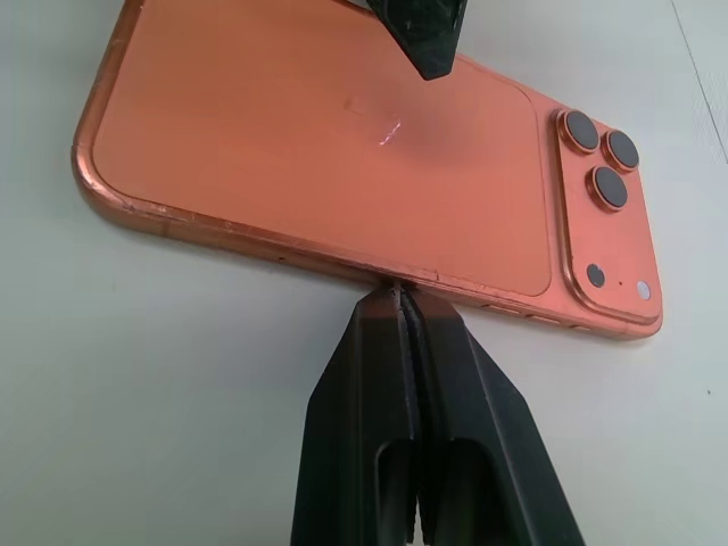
point column 304, row 166 depth estimate ... 9.2 centimeters
depth difference (point column 585, row 204 farther than point column 320, row 419) ... 6.7 centimeters
depth difference (point column 647, row 286 farther than point column 75, row 147) ... 4.9 centimeters
